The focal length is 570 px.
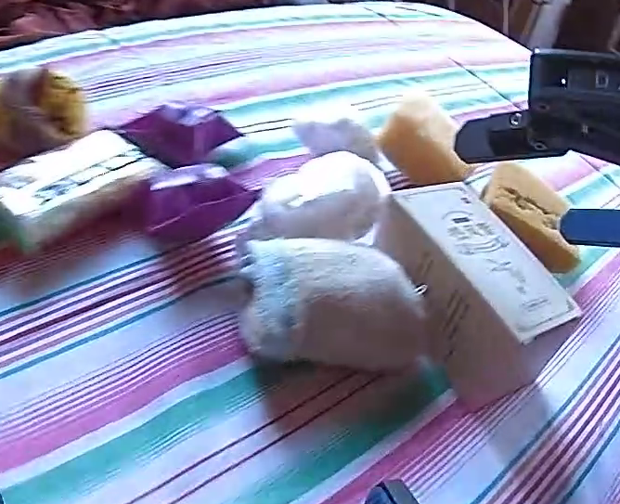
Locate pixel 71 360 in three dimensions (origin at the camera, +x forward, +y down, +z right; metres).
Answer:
(0.213, 0.043, -0.095)

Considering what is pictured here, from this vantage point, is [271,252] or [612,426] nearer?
[271,252]

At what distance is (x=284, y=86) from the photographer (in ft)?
1.426

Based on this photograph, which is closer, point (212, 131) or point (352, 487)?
point (352, 487)

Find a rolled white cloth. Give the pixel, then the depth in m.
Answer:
(326, 303), 0.223 m

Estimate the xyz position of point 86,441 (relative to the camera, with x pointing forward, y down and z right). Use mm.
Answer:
(189, 69, -81)

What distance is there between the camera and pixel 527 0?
1936 millimetres

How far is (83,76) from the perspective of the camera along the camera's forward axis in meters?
0.380

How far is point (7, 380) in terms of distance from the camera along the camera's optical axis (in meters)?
0.196

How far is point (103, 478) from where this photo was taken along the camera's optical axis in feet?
0.591

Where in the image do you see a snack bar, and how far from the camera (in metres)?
(57,192), 0.251 metres

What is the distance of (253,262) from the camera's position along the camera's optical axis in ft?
0.775

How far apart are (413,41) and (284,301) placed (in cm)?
47.9

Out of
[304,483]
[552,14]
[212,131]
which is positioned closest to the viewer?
[304,483]

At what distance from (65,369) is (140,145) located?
14.9 centimetres

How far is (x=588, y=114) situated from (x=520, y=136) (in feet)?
0.121

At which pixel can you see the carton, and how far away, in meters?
(474, 276), 0.240 meters

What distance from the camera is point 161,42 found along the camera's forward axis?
17.60 inches

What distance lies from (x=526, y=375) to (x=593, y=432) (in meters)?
0.059

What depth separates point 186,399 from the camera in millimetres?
215
